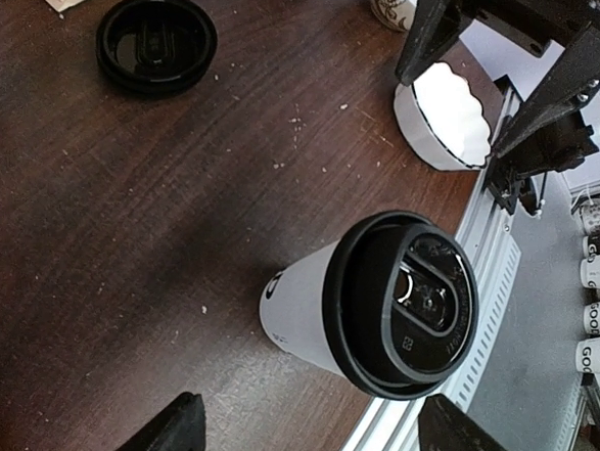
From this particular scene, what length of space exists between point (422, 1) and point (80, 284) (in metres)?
0.252

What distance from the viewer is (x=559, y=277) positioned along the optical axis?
47.9 cm

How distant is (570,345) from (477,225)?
0.361 m

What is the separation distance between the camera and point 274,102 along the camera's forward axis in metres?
0.281

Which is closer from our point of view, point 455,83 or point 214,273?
point 214,273

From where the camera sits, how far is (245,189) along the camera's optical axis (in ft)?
0.822

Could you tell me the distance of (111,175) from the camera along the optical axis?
8.13 inches

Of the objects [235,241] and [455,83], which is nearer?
[235,241]

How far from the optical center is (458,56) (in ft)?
1.555

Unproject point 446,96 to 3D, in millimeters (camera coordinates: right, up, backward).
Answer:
(174, 156, -369)

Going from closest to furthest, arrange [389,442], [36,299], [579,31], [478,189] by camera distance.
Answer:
1. [579,31]
2. [36,299]
3. [389,442]
4. [478,189]

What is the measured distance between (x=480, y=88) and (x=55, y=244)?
1.941 feet

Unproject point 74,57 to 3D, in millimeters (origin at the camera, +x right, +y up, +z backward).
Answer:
(-175, 130, -206)

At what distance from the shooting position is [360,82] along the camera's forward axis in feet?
1.110

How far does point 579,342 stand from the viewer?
48.8 centimetres

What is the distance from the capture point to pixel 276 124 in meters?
0.276

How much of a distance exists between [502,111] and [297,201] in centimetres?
45.7

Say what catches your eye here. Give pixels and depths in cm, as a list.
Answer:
- coffee (382, 308): 11.9 cm
